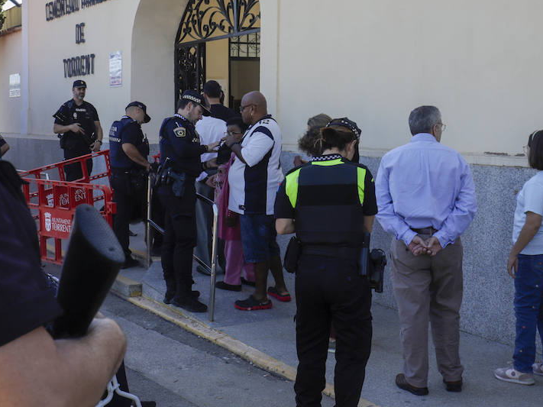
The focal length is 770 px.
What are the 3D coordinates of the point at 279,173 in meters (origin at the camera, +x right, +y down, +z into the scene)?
(0.06, -0.27, 6.93)

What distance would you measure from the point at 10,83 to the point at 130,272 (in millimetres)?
8769

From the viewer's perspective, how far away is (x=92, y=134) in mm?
10756

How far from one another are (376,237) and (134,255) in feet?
10.4

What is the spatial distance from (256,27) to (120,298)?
3682 millimetres

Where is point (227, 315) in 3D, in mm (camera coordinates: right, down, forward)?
(-387, 979, 6773)

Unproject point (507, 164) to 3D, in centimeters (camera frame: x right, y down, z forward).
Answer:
(177, -30, 601)

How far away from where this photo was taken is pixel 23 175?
926 cm

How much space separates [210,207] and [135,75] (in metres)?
4.52

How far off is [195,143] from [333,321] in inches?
115

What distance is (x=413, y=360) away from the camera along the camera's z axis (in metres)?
5.04

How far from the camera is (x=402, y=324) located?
16.7ft

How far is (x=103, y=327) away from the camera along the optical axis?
135 centimetres

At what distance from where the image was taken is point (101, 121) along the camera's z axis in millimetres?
11979

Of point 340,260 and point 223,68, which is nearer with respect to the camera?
point 340,260

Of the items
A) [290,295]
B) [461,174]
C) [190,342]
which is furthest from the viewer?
[290,295]

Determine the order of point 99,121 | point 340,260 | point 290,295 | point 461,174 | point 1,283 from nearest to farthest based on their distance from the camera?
point 1,283 < point 340,260 < point 461,174 < point 290,295 < point 99,121

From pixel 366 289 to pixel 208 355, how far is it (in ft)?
6.57

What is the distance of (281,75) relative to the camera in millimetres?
8326

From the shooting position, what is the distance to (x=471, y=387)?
5191 millimetres

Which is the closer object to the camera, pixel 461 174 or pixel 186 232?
pixel 461 174

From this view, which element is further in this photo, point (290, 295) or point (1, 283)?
point (290, 295)

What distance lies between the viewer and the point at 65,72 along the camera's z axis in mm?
13021
